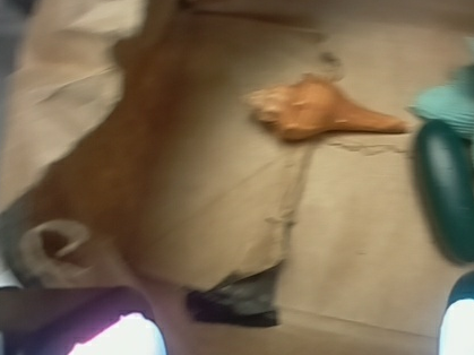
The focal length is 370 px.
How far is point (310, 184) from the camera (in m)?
0.201
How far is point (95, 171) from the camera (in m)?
0.189
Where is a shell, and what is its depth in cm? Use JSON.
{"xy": [306, 109], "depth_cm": 17.9}
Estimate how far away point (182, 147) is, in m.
0.210
